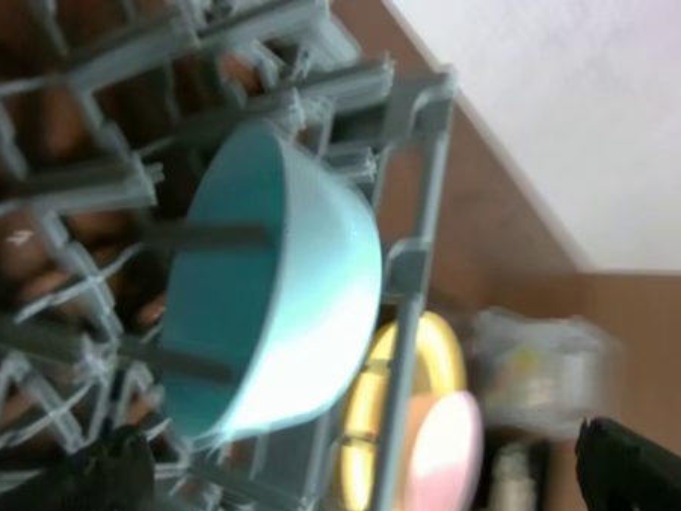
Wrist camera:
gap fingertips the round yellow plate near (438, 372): 401 mm
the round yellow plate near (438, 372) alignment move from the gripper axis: right by 78 mm, then down by 229 mm
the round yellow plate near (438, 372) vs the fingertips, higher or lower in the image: higher
